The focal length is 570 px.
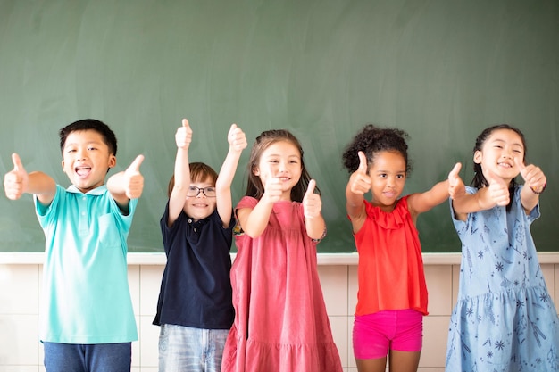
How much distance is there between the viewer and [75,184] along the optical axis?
7.46ft

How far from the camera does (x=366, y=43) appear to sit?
2791 millimetres

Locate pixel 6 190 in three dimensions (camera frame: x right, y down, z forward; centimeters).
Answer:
(-94, 2, 196)

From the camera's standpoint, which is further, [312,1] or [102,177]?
[312,1]

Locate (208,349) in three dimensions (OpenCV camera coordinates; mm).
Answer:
(-282, 650, 2275)

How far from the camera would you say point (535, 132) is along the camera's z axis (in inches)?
111

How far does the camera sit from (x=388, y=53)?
2793mm

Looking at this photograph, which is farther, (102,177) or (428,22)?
(428,22)

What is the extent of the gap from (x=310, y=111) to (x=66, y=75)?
1.19m

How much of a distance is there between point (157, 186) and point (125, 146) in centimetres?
25

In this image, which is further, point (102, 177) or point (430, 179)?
point (430, 179)

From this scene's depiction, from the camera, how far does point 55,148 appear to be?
2.76 meters

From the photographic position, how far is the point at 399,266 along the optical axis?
2.45 meters

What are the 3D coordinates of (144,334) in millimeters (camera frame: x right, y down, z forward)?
(-679, 748, 2871)

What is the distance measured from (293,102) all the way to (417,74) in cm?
62

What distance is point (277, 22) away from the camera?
2.78 m

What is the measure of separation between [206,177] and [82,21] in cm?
106

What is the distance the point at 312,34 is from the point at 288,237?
107 cm

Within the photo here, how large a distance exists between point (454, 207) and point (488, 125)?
62 cm

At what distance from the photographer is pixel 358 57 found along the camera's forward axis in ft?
9.16

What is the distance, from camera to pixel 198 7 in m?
2.78
